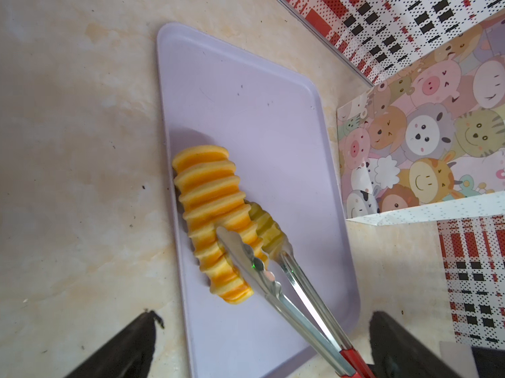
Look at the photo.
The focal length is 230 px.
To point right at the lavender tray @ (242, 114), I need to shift 0.9 in to the left and 1.8 in up.
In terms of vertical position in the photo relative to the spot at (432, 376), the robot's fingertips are further up.
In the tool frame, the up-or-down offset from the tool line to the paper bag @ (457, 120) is 1.7 in up.
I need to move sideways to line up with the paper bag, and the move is 9.5 in to the right.
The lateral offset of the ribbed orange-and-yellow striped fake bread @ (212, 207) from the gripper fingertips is 1.7 in to the left.
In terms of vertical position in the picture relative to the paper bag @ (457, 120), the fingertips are further down.
